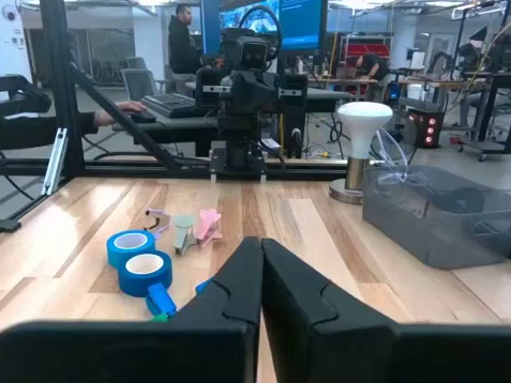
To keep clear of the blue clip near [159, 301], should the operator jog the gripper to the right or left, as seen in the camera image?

Right.

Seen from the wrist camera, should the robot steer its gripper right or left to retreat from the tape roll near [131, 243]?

Right.

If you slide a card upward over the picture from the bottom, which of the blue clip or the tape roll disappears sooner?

The blue clip.

